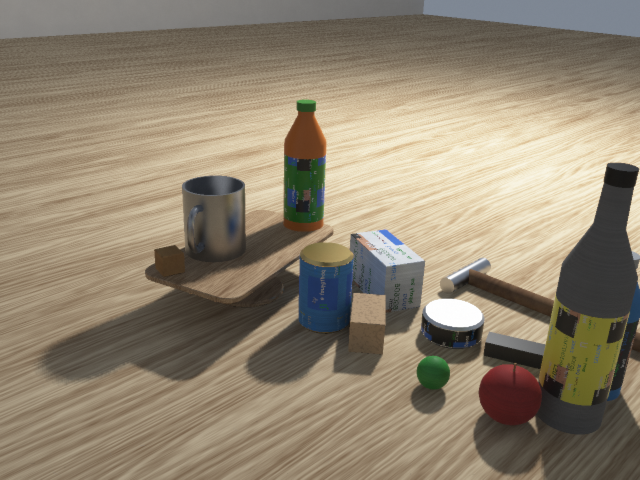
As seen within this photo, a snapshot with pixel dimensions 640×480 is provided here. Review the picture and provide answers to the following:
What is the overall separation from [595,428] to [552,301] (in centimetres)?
26.1

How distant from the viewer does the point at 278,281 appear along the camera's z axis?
1.038 m

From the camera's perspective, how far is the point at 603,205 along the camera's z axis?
66.2 centimetres

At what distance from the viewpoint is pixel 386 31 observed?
456.2 centimetres

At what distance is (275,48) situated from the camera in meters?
3.575

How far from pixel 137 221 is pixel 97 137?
648 mm

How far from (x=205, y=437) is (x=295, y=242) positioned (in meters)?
0.381

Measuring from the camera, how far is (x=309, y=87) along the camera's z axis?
257.7 centimetres

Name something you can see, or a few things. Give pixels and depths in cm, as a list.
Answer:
- mug (214, 218): 91.7 cm

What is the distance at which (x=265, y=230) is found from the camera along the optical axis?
1.058m

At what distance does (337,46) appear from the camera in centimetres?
373.9

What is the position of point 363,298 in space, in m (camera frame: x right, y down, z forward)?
(0.061, 0.082, 0.917)

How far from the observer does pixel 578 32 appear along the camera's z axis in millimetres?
4959

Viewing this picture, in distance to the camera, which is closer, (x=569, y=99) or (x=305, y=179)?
(x=305, y=179)

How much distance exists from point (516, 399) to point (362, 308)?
0.815 feet

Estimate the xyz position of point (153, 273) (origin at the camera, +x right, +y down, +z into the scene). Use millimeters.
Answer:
(-229, 46, 905)

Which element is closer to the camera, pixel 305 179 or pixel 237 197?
pixel 237 197

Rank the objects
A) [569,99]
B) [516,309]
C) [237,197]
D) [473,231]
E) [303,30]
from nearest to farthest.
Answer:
[237,197] < [516,309] < [473,231] < [569,99] < [303,30]
